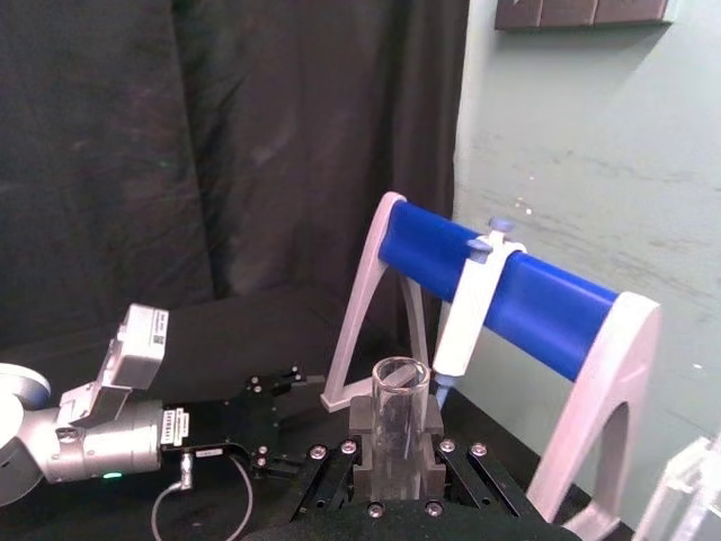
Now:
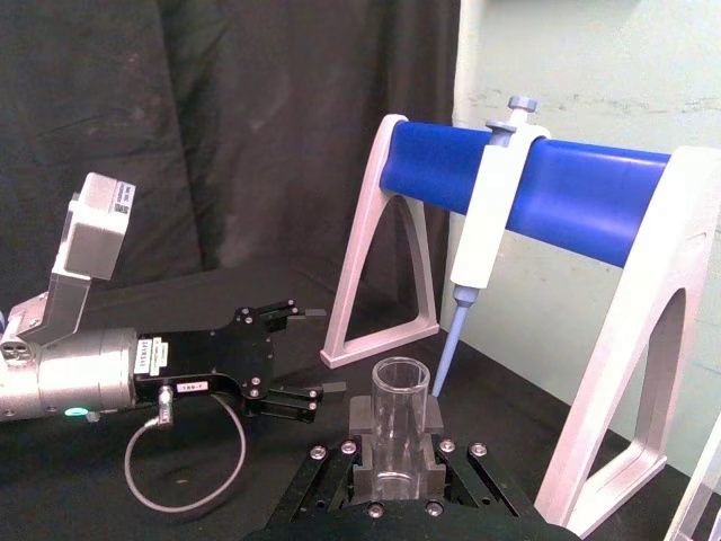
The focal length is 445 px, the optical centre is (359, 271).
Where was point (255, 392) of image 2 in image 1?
[262, 461]
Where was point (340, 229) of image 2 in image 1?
[344, 260]
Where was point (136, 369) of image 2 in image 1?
[163, 439]
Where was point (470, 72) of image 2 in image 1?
[473, 116]
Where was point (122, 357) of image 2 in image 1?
[151, 431]
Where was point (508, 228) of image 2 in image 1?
[485, 325]
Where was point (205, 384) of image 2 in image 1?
[220, 451]
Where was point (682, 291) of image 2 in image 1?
[625, 404]
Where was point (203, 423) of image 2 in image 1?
[215, 465]
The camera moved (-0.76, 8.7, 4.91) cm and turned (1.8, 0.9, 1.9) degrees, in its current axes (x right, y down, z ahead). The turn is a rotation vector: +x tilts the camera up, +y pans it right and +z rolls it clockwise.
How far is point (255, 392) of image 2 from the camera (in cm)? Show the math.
Same point in image 1: (262, 461)
Lens distortion: small
With the camera's turn undone = (262, 461) rotated by (-1.8, -0.9, -1.9) degrees = (260, 482)
Shift in y = 482 - 392 = 90 px
Pixels from centre = 482 - 271 = 211 px
Depth = (focal length × move down - pixels from centre × move ahead) / shift = (445 × 8.7 - 211 × 4.91) / 90 = (3871.5 - 1036.01) / 90 = 2835.49 / 90 = 31.5 cm
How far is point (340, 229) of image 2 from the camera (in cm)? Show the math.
Same point in image 1: (344, 260)
Lens distortion: small
With the camera's turn undone = (344, 260) rotated by (-1.8, -0.9, -1.9) degrees = (337, 275)
Shift in y = 275 - 229 = 46 px
Pixels from centre = 275 - 271 = 4 px
Depth = (focal length × move down - pixels from centre × move ahead) / shift = (445 × 8.7 - 4 × 4.91) / 46 = (3871.5 - 19.64) / 46 = 3851.86 / 46 = 83.7 cm
